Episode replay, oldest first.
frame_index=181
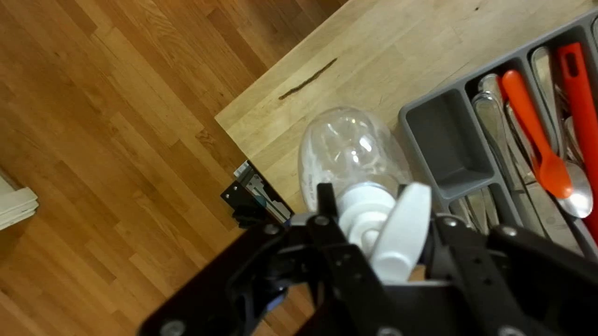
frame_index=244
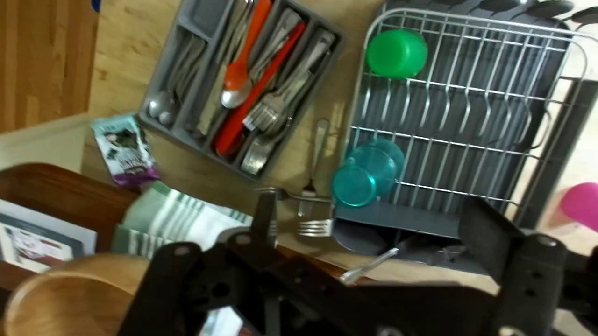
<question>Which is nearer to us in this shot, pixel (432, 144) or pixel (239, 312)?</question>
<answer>pixel (239, 312)</answer>
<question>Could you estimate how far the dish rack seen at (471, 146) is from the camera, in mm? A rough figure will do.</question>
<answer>566</answer>
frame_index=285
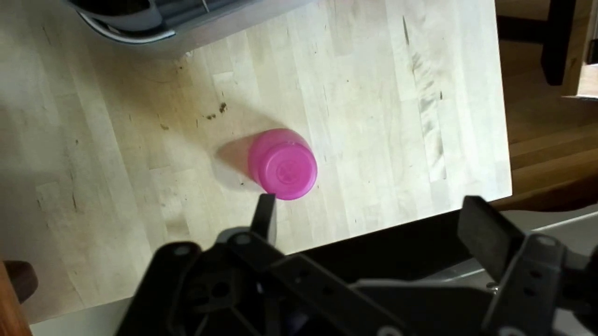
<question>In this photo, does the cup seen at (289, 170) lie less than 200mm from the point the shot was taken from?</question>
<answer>no</answer>
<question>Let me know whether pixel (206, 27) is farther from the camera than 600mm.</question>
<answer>no</answer>
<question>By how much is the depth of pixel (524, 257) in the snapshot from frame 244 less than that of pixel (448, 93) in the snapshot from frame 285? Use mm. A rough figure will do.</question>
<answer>330</answer>
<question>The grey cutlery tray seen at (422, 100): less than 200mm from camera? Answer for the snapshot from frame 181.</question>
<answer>no</answer>
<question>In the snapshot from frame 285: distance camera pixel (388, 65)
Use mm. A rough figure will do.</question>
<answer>412</answer>
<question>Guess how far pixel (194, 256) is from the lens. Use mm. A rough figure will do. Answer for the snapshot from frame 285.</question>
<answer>105</answer>
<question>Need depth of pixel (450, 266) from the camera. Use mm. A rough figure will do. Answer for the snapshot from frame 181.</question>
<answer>96</answer>
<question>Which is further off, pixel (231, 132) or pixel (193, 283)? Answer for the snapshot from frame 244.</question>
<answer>pixel (231, 132)</answer>
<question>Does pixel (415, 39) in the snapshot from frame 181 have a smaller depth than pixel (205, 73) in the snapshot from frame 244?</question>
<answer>yes</answer>
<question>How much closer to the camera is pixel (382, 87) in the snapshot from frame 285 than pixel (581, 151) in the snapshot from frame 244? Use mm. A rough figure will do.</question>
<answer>177</answer>
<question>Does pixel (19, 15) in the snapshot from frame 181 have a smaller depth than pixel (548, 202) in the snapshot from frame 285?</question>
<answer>yes</answer>
